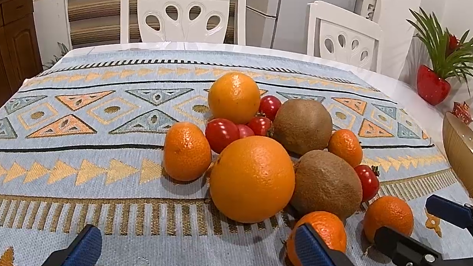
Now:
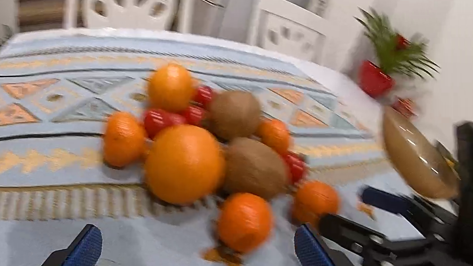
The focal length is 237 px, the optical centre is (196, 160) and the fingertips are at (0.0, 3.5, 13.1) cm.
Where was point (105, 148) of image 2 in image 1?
[165, 161]
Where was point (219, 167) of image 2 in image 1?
[290, 181]
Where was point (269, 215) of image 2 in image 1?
[342, 234]
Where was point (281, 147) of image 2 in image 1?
[354, 159]
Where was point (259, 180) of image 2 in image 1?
[332, 195]
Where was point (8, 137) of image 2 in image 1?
[62, 148]
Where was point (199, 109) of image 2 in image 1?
[264, 119]
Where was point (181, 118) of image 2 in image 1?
[246, 128]
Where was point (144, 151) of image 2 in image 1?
[208, 163]
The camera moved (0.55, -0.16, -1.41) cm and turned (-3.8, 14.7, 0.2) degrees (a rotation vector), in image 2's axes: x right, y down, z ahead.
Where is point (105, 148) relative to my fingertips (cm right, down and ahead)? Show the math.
In image 1: (165, 161)
Lens distortion: small
Without the rotation = (165, 161) rotated by (3.8, -14.7, -0.2) degrees = (99, 145)
Parallax in x = 99 - 105 = -6 px, too small to triangulate
Depth ≈ 17.3 cm
Right of the camera ≈ -7.1 cm
Down from the camera ≈ -0.9 cm
From the fingertips = (right, down, depth) - fingertips = (-7.1, -0.9, 17.3) - (0.0, 3.5, 13.1) = (-7.1, -4.4, 4.2) cm
Between the fingers? no
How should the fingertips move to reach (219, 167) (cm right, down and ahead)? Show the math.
In image 1: (290, 181)
Lens distortion: small
Without the rotation = (290, 181) rotated by (3.8, -14.7, -0.2) degrees = (225, 164)
Parallax in x = 225 - 219 = 6 px, too small to triangulate
Depth ≈ 16.3 cm
Right of the camera = (x - centre x) × depth / focal length = (219 - 196) × 16.3 / 237 = 1.6 cm
Down from the camera = (y - centre y) × depth / focal length = (167 - 160) × 16.3 / 237 = 0.5 cm
From the fingertips = (right, down, depth) - fingertips = (1.6, 0.5, 16.3) - (0.0, 3.5, 13.1) = (1.6, -3.0, 3.2) cm
Between the fingers? no
